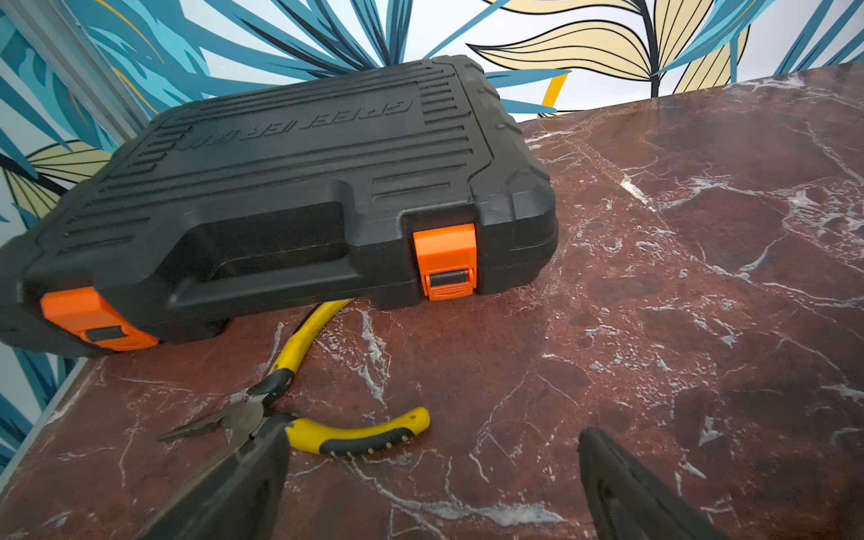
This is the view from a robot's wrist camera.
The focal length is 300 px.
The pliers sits 14.0 cm from the gripper's fingertips.
